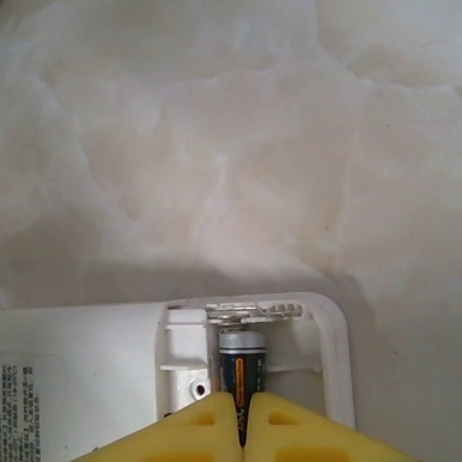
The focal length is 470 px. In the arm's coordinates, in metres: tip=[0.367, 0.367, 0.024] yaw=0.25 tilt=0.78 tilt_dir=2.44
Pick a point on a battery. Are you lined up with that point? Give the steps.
Battery: at (242, 346)
Going straight down, the gripper lands at: (266, 410)
Error right in the picture: about 0.001 m
Error up in the picture: about 0.014 m
Picture right, in the arm's axes = (cos(yaw), sin(yaw)) = (cos(0.25), sin(0.25)) = (0.969, 0.247)
Picture up, in the arm's axes = (-sin(yaw), cos(yaw)) = (-0.247, 0.969)
Move = error right * picture right + error up * picture up = 0.001 * (0.969, 0.247) + 0.014 * (-0.247, 0.969) = (-0.002, 0.014) m
Target = tip + move = (0.367, 0.367) + (-0.002, 0.014) = (0.365, 0.381) m
Length of the move = sqrt((-0.002)^2 + 0.014^2) = 0.014 m
Lined up (within 0.02 m)? 0.014 < 0.02, so yes
